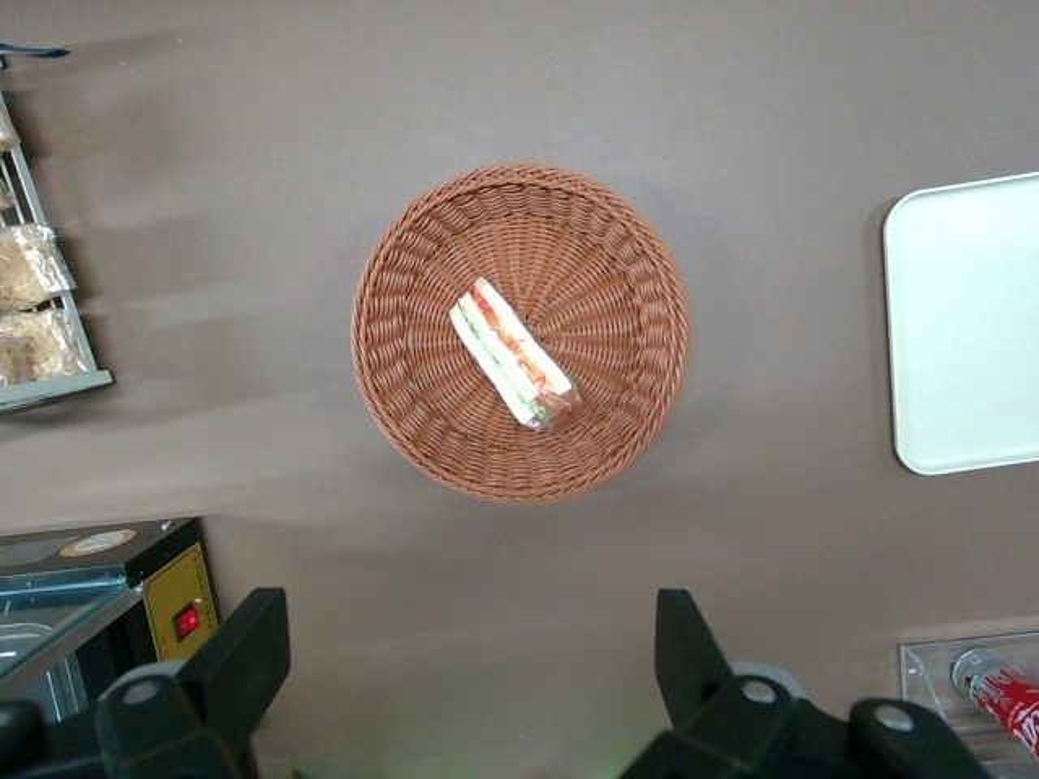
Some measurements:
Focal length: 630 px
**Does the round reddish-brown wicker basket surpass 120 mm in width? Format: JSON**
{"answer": true}

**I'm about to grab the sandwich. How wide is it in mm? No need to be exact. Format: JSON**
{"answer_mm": 51}

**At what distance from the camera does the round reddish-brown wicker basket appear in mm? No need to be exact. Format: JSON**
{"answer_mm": 594}

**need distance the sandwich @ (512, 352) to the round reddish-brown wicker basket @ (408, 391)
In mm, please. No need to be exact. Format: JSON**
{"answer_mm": 131}

